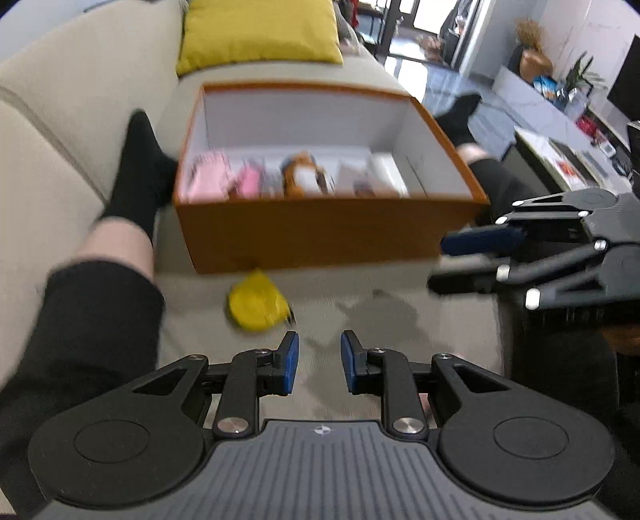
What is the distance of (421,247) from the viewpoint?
1.069 ft

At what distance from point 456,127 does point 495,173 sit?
182 mm

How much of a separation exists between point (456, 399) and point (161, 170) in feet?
1.41

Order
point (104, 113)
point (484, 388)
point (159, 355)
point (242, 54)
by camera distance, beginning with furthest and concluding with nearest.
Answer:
point (242, 54) → point (104, 113) → point (159, 355) → point (484, 388)

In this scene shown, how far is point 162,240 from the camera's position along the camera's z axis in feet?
1.10

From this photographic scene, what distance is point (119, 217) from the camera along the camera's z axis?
0.28 meters

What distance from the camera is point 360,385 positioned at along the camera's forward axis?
100 mm

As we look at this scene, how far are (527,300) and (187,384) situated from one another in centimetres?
14.6

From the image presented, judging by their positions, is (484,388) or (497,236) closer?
(484,388)

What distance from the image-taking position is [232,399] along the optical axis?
70 mm

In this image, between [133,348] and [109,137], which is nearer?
[133,348]

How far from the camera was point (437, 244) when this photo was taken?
1.080 ft

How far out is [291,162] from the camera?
0.32 m

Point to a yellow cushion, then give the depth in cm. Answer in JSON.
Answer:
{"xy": [260, 34], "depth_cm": 59.8}

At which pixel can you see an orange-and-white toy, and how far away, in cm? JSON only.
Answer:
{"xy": [305, 173], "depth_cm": 31.2}

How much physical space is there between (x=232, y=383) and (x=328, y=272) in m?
0.26

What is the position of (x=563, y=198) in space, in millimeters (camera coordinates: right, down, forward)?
(176, -51, 159)

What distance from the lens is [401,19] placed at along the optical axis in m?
2.53

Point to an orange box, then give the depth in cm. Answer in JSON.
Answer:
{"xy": [312, 236], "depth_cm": 27.3}

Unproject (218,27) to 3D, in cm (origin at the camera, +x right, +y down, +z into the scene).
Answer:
(-27.8, -65.3, 58.1)
